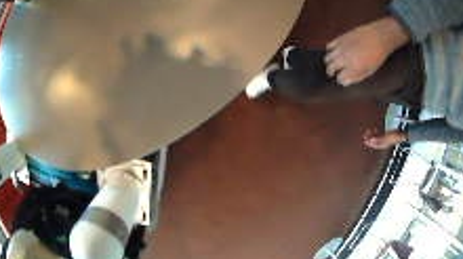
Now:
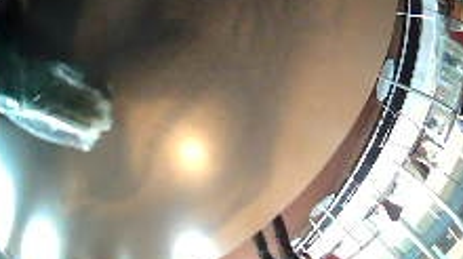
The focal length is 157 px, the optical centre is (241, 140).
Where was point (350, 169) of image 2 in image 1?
[361, 209]
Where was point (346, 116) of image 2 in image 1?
[269, 42]
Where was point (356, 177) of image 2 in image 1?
[367, 217]
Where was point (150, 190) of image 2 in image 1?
[178, 43]
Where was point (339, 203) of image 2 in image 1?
[347, 246]
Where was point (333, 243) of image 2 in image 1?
out of view
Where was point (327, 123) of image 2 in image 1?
[255, 40]
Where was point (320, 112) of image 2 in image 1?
[249, 34]
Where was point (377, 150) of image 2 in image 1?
[388, 190]
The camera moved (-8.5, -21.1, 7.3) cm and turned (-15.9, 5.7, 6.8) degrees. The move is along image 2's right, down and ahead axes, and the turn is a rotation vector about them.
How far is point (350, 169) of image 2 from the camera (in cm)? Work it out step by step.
Match in image 1: (361, 209)
Lens distortion: too large to triangulate
Depth by eye ≈ 239.9 cm
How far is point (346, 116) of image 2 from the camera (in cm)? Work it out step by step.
Match in image 1: (269, 42)
Lens distortion: too large to triangulate
Depth by eye ≈ 11.6 cm
